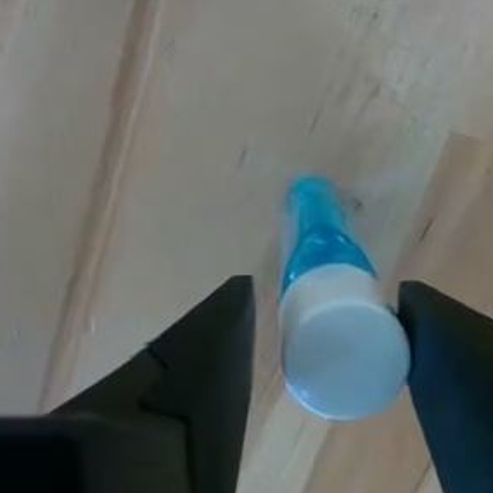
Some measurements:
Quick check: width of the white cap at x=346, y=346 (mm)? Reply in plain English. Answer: Measured across, the white cap at x=346, y=346 comes to 20 mm.
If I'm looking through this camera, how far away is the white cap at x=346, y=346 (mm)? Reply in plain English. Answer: Measured from the camera, the white cap at x=346, y=346 is 93 mm away.
